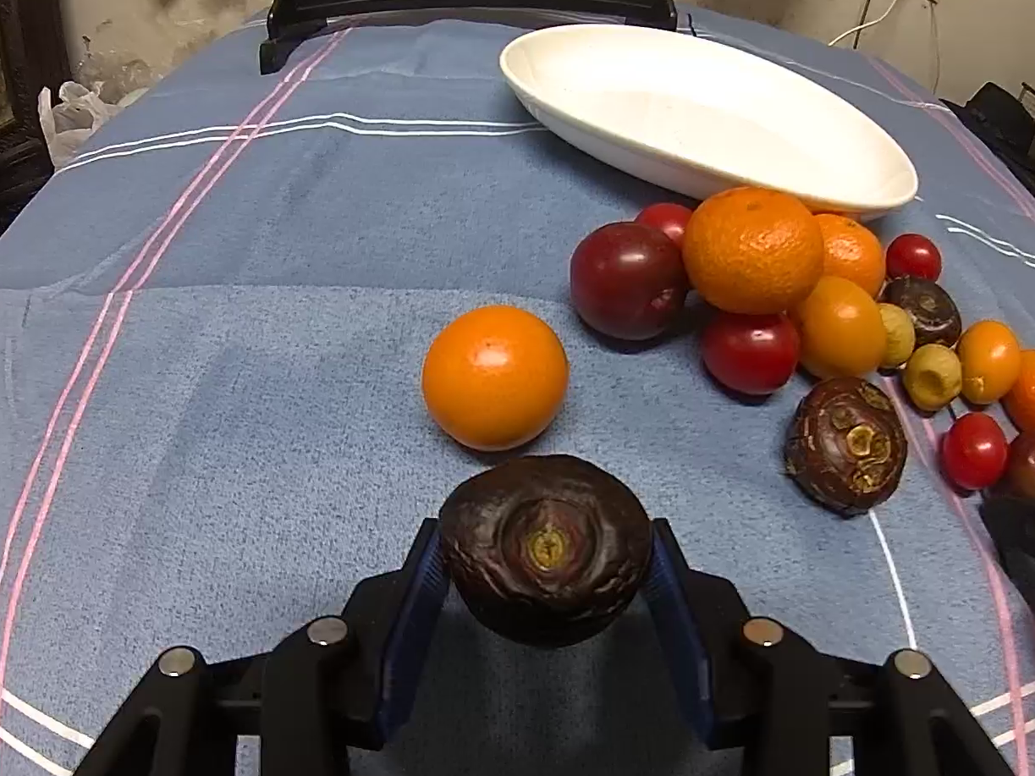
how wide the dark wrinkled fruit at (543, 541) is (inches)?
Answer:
approximately 1.7 inches
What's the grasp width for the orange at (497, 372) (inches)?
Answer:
approximately 1.5 inches
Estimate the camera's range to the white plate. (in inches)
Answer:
approximately 11.2 inches
